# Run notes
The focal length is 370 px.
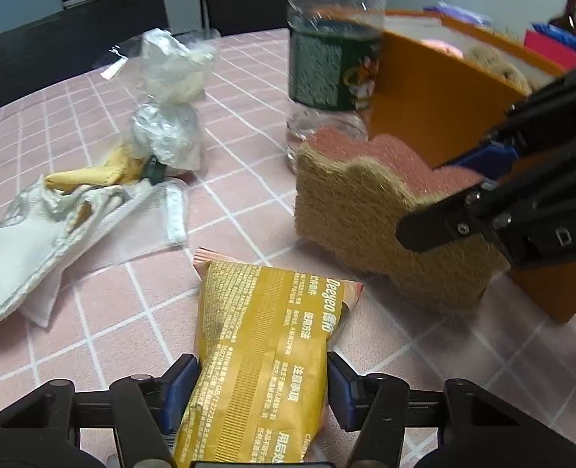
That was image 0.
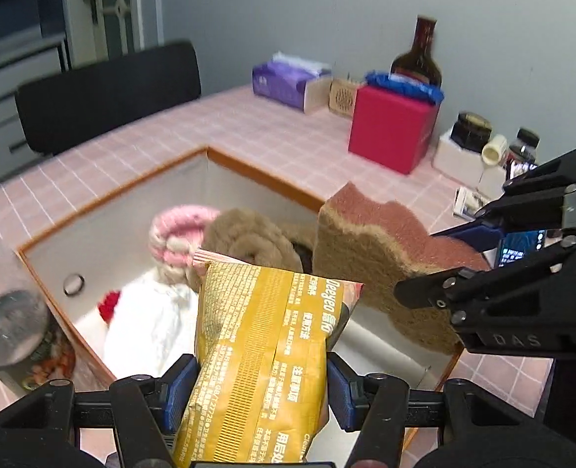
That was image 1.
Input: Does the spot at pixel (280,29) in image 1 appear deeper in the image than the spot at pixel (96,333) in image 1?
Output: Yes
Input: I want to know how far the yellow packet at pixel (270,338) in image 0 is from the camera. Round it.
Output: About 13 cm
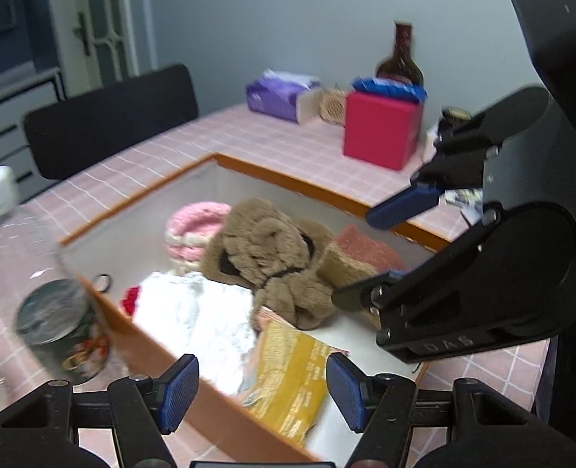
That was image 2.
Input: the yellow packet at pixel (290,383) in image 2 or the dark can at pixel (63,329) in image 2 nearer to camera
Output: The dark can
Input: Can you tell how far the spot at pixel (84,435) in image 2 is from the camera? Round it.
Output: About 24 cm
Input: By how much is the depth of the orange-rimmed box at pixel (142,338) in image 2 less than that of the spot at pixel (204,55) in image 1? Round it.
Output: 76 cm
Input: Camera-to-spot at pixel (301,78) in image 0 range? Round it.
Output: About 23 cm
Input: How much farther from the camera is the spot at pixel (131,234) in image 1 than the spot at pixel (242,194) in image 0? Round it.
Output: 6 cm
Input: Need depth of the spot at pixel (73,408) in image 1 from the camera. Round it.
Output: About 7 cm
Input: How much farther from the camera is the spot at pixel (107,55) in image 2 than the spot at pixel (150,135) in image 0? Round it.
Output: 120 cm
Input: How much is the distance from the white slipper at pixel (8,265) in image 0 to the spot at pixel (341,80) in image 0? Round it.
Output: About 24 cm
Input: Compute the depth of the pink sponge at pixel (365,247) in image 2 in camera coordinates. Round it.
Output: About 31 cm
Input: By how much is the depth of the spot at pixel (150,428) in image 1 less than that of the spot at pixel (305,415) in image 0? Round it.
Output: 4 cm
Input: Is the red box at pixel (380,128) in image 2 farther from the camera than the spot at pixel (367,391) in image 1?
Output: Yes
